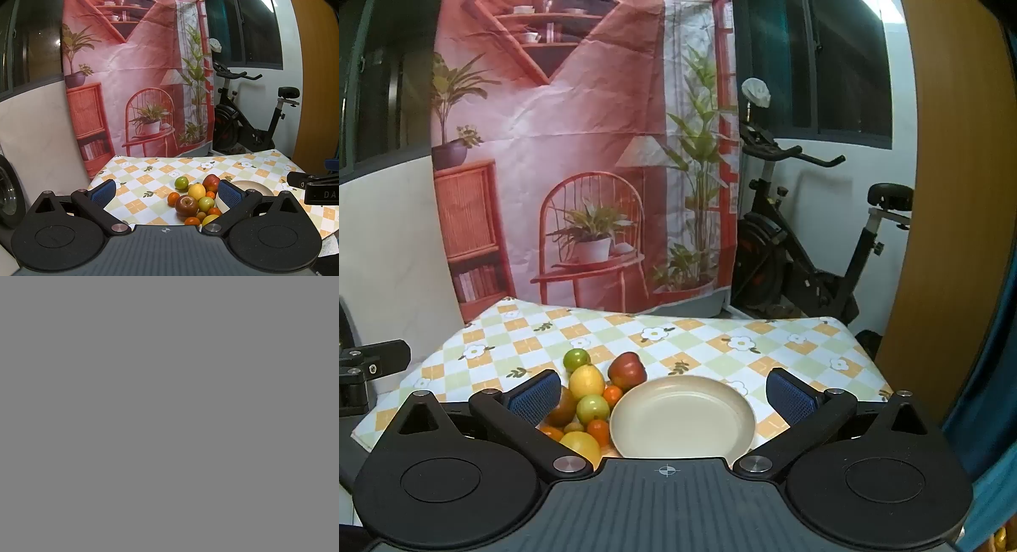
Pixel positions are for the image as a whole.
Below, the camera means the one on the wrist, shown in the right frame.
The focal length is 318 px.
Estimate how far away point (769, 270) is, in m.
1.476
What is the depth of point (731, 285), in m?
1.624
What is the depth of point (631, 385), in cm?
46.1
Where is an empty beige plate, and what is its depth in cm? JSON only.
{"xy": [682, 418], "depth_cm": 42.7}
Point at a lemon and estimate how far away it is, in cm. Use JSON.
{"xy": [586, 381], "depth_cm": 43.9}
